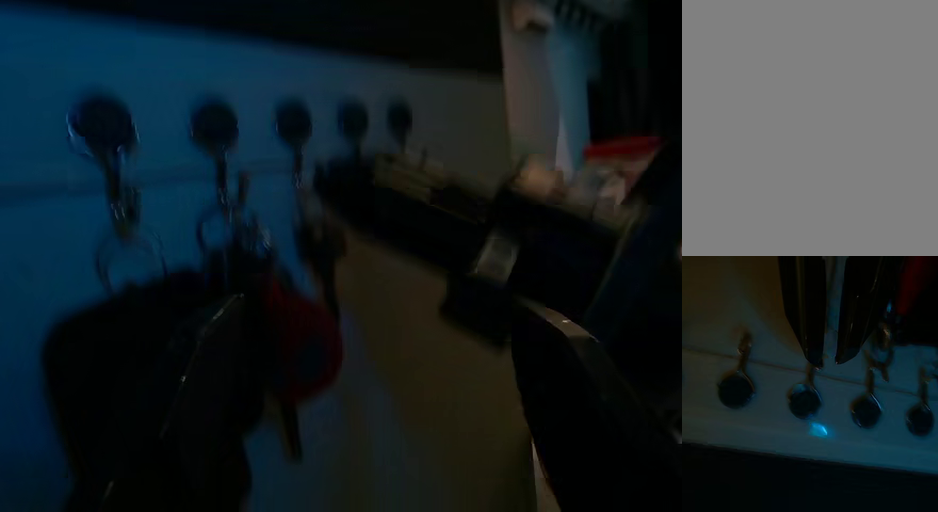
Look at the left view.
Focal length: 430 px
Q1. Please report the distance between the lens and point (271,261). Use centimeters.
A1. I'd say 17 centimeters.

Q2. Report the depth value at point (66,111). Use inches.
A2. Looks like 5 inches.

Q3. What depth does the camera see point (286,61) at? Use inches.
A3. Roughly 8 inches.

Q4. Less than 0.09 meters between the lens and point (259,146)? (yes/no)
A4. No.

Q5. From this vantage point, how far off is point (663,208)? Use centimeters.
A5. Roughly 10 centimeters from the viewpoint.

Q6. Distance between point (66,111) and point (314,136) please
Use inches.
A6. Around 4 inches, point to point.

